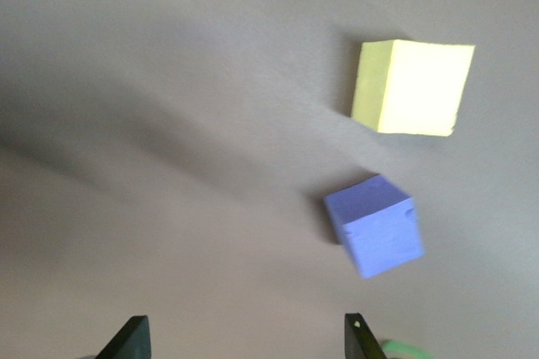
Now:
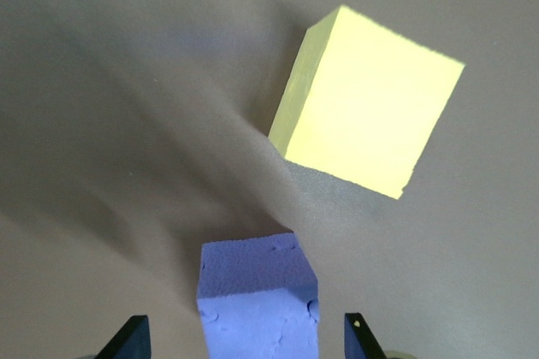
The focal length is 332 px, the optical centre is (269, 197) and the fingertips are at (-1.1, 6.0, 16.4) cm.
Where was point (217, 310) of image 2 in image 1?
[355, 229]
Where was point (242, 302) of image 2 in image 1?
[368, 220]
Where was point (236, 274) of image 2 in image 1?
[356, 207]
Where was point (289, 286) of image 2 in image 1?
[392, 205]
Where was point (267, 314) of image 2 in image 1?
[383, 224]
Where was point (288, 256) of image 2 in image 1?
[384, 189]
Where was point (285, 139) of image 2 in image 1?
[374, 120]
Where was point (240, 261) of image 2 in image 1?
[355, 199]
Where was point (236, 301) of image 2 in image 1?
[364, 221]
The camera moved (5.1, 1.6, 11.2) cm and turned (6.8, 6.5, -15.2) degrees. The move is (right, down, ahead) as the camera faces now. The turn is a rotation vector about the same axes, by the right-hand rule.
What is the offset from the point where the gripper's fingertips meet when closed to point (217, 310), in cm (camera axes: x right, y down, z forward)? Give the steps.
Same point in image 1: (355, 229)
Lens distortion: small
Without the rotation = (355, 229) rotated by (-6.8, -6.5, 15.2) degrees = (301, 285)
Disparity in x = 301 - 217 = 84 px
Pixels from centre = 301 - 269 = 32 px
Depth = (focal length · move right - pixels from centre · move ahead) / disparity = (332 · 5.1 - 32 · 11.2) / 84 = (1693.2 - 358.4) / 84 = 1334.8 / 84 = 15.9 cm
Right of the camera = (x - centre x) · depth / focal length = (217 - 269) · 15.9 / 332 = -2.5 cm
Down from the camera = (y - centre y) · depth / focal length = (310 - 197) · 15.9 / 332 = 5.4 cm
Offset = (right, down, depth) - fingertips = (-2.5, 5.4, 15.9) - (-1.1, 6.0, 16.4) = (-1.4, -0.6, -0.5) cm
Between the fingers? yes
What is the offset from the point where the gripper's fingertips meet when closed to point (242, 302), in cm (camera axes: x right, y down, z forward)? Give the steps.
Same point in image 1: (368, 220)
Lens distortion: small
Without the rotation = (368, 220) rotated by (-6.8, -6.5, 15.2) degrees = (316, 279)
Disparity in x = 316 - 242 = 74 px
Pixels from centre = 316 - 269 = 47 px
Depth = (focal length · move right - pixels from centre · move ahead) / disparity = (332 · 5.1 - 47 · 11.2) / 74 = (1693.2 - 526.4) / 74 = 1166.8 / 74 = 15.8 cm
Right of the camera = (x - centre x) · depth / focal length = (242 - 269) · 15.8 / 332 = -1.3 cm
Down from the camera = (y - centre y) · depth / focal length = (302 - 197) · 15.8 / 332 = 5.0 cm
Offset = (right, down, depth) - fingertips = (-1.3, 5.0, 15.8) - (-1.1, 6.0, 16.4) = (-0.2, -1.0, -0.6) cm
Between the fingers? maybe
